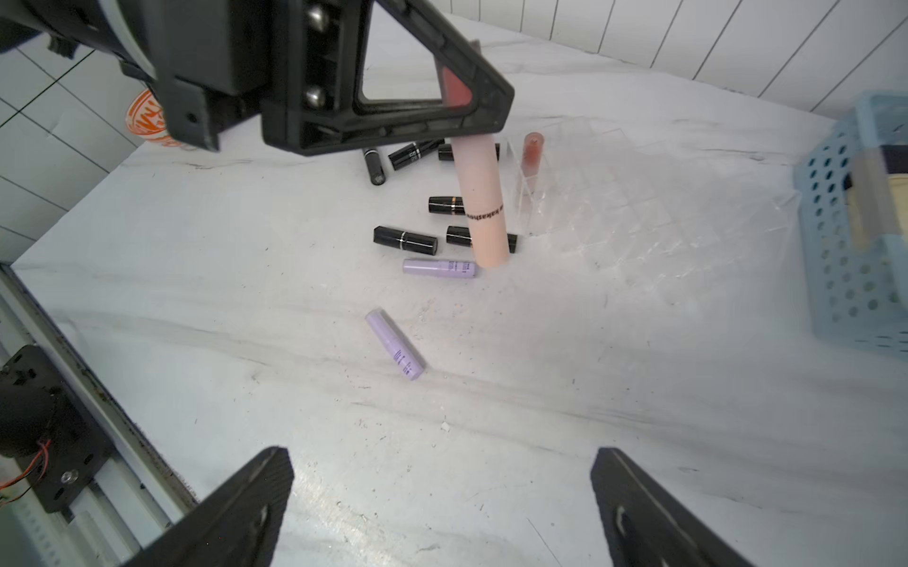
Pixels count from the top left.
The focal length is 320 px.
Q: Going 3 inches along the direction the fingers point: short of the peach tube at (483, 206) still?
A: Yes
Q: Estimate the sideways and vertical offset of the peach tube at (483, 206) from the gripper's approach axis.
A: Go 0.9 inches right and 1.7 inches up.
